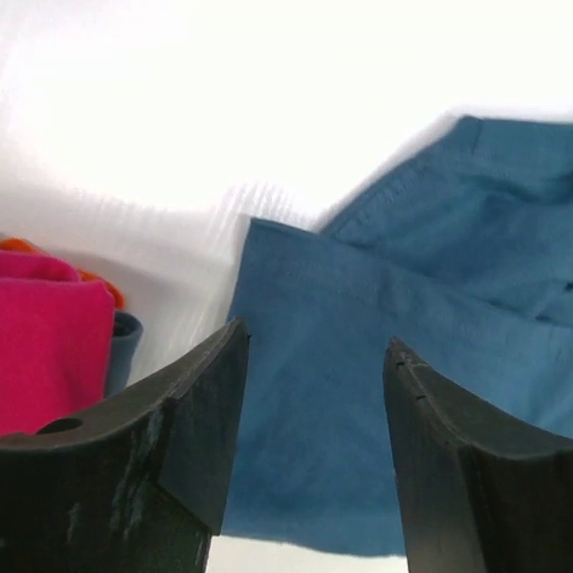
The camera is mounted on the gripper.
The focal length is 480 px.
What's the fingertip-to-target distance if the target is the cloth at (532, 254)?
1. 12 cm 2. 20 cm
1
